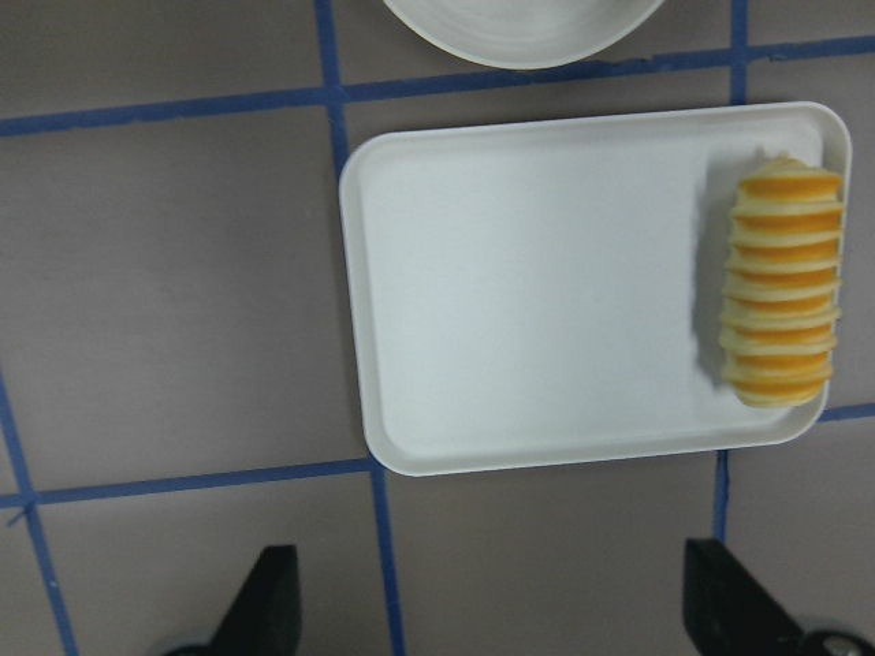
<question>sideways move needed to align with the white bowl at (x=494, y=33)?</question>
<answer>0.7 inches to the right</answer>
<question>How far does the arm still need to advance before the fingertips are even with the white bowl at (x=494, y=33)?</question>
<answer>8.9 inches</answer>
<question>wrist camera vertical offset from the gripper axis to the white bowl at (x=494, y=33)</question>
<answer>7.9 inches up</answer>
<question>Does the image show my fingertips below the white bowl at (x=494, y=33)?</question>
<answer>yes</answer>
